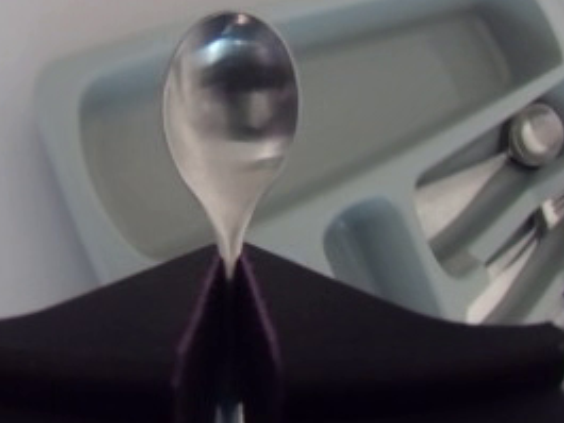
[INFO] the tray @ column 403, row 56 depth: 12 inches.
[INFO] the point at column 365, row 256 depth: 9 inches.
[INFO] distance the point at column 365, row 256 to the point at column 354, row 113: 3 inches.
